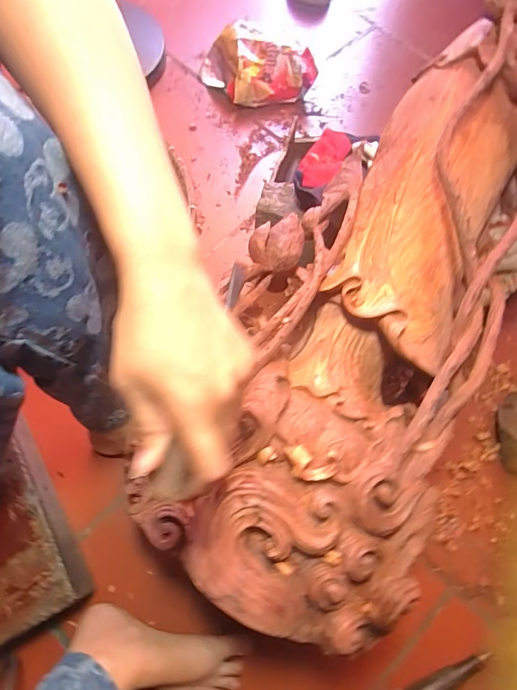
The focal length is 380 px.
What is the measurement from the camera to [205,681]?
1.248 ft

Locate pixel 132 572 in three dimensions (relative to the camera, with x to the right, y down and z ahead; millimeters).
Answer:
(-171, 312, 455)

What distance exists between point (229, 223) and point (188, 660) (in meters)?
0.67

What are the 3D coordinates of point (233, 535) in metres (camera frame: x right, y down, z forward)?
(-0.021, 0.163, 0.291)

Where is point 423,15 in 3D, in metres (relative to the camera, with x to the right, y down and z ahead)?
(0.378, -0.739, 1.037)

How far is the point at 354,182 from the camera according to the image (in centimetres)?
43.0

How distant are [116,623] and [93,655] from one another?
0.149 ft

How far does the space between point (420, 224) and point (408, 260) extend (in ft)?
0.12

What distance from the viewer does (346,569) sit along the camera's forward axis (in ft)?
0.93

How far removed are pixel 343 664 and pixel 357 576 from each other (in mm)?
235

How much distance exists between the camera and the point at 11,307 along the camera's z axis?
0.24m

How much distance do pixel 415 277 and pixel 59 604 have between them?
0.52m

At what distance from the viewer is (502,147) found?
426 mm

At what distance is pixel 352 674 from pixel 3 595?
420 mm

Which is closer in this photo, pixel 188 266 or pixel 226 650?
pixel 188 266

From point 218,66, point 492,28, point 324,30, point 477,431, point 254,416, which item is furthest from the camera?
point 324,30

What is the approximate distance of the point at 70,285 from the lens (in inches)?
10.12

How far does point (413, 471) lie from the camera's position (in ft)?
1.08

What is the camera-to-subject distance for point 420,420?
1.038ft

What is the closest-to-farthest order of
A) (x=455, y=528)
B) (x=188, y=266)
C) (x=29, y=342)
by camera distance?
(x=188, y=266) → (x=29, y=342) → (x=455, y=528)

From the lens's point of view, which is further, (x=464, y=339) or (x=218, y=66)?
(x=218, y=66)

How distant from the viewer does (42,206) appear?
0.734 ft

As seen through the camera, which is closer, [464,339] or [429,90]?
[464,339]
